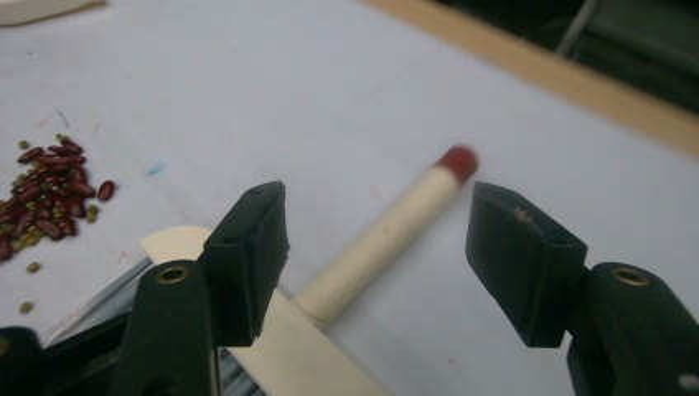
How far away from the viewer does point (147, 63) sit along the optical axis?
290 millimetres

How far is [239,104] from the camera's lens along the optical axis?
26.7cm

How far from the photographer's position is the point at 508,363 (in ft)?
0.556

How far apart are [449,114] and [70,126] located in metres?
0.270

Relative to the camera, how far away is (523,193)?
0.233 m

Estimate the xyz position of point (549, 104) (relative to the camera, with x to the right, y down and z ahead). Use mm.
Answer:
(164, -76, 291)

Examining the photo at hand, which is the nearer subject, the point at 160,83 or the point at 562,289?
the point at 562,289

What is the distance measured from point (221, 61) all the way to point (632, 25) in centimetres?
148.0

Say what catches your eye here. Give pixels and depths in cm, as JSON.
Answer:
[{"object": "handle", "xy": [388, 240], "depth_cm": 19.7}]

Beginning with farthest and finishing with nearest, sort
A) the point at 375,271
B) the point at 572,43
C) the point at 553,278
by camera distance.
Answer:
the point at 572,43 > the point at 375,271 > the point at 553,278

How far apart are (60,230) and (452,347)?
0.214 m

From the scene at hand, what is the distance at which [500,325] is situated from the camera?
180 millimetres

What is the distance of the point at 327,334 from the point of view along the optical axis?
0.566ft

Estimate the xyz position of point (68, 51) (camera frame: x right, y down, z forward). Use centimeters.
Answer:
(-23.2, -12.1, 29.4)

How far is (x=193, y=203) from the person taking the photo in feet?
0.695

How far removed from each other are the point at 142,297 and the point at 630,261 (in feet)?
0.816

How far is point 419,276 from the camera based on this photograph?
0.634 feet

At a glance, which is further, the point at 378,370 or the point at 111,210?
the point at 111,210
